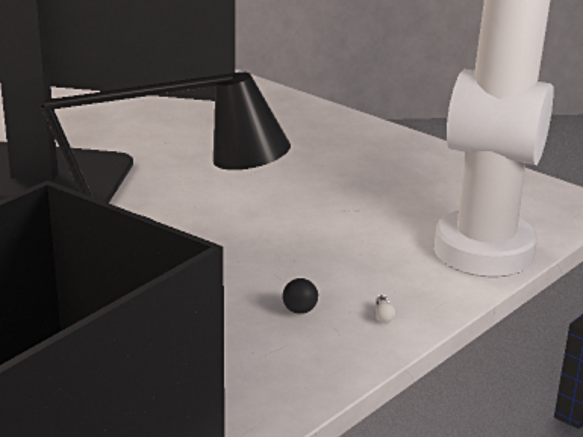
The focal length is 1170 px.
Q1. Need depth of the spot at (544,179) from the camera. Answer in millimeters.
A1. 1656 mm

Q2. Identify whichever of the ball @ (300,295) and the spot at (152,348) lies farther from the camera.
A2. The ball @ (300,295)

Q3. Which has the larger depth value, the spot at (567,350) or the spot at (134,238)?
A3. The spot at (567,350)

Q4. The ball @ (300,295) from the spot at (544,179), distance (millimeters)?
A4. 532 mm

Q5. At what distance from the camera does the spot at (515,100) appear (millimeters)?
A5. 1315 mm

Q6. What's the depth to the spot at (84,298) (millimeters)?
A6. 1098 mm

